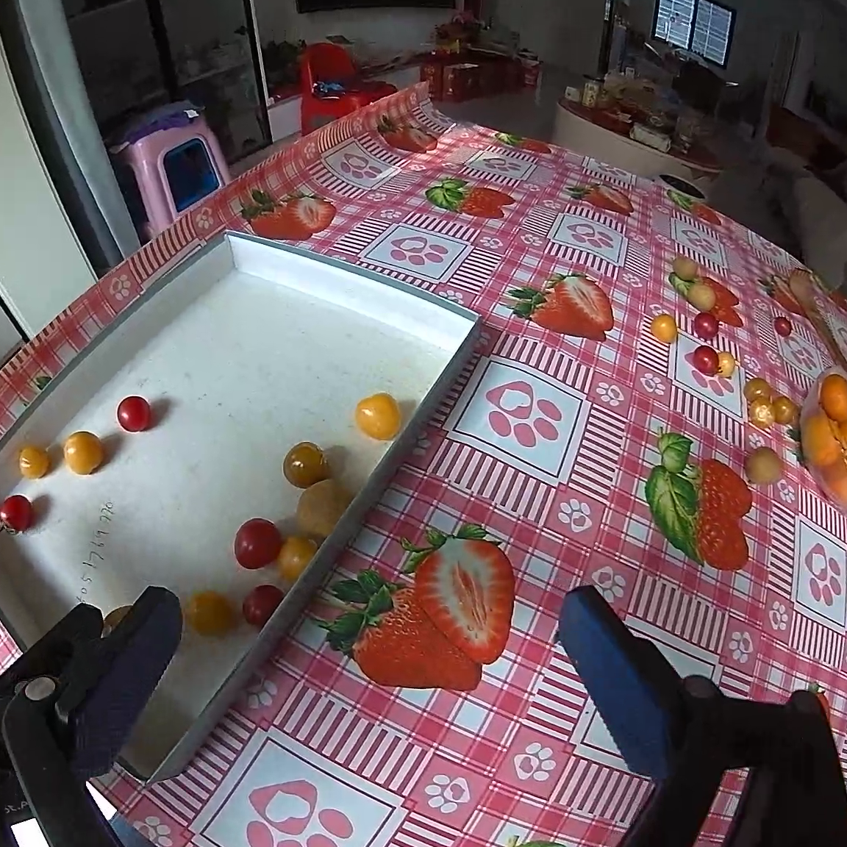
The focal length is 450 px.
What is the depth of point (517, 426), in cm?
24.5
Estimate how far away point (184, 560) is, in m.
0.21
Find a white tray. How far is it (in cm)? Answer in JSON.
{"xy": [255, 350], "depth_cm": 27.8}
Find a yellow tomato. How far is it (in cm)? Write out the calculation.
Pixel: (378, 413)
Edges: (378, 393), (378, 439)
Size in pixels = 439 − 393 = 46 px
Real size ≈ 2.3 cm
Depth = focal length × real size ÷ size in pixels = 450 × 2.3 ÷ 46 = 22.5 cm
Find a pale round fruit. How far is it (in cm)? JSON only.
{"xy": [757, 466], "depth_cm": 20.5}
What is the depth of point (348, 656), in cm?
18.8
